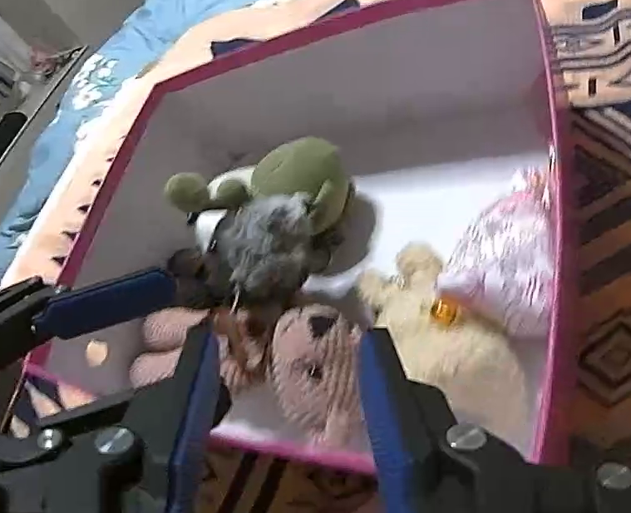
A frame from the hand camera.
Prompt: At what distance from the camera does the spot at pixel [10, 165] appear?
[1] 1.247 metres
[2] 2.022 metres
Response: [2]

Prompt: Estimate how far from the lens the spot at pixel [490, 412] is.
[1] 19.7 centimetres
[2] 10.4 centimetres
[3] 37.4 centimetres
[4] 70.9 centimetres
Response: [1]

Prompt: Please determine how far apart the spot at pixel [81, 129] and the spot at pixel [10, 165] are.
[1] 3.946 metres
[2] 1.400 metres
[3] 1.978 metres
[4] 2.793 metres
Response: [2]

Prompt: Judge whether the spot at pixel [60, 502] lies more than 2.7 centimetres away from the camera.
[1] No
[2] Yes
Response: [2]

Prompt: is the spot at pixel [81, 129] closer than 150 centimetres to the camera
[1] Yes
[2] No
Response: [1]

